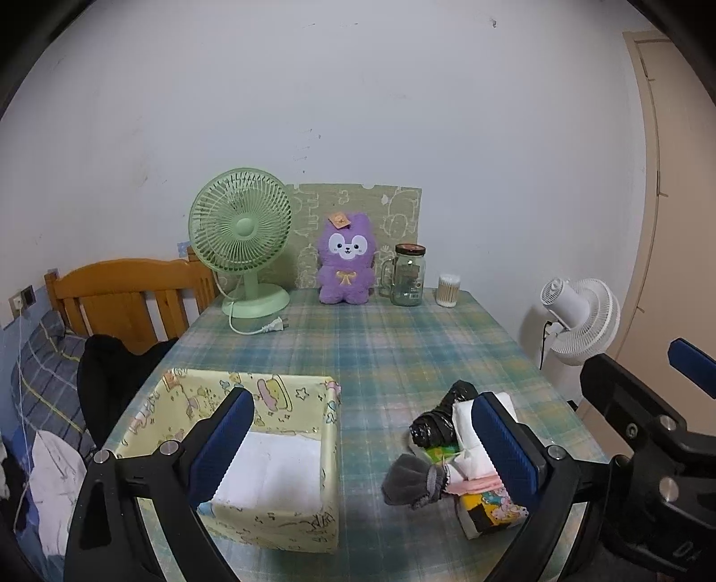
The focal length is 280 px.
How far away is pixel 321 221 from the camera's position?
26.44 inches

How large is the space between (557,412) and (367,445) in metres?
0.301

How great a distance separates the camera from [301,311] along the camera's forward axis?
2.020 feet

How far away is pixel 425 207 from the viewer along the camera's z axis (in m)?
0.672

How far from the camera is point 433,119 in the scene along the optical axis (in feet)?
1.851

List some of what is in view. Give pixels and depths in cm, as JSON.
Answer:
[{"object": "wooden chair", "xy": [130, 295], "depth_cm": 66.6}, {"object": "yellow cartoon-print box", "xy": [251, 452], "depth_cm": 26.8}]

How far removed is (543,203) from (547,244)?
13.7 cm

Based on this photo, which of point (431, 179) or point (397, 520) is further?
point (431, 179)

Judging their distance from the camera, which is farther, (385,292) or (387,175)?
(385,292)

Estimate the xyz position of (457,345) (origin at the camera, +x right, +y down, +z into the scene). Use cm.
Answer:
(18.4, 6.2, 50.3)

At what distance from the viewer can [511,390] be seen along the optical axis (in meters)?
0.385

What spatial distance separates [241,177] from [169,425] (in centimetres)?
42.0

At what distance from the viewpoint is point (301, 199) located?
642 mm

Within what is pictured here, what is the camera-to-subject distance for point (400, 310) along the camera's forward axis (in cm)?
63.6

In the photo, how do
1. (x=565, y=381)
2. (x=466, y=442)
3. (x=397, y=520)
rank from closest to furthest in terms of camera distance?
1. (x=397, y=520)
2. (x=466, y=442)
3. (x=565, y=381)

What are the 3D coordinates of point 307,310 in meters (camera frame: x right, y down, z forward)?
(-0.123, -0.006, 0.622)

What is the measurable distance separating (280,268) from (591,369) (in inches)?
28.43

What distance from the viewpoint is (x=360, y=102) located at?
537 mm
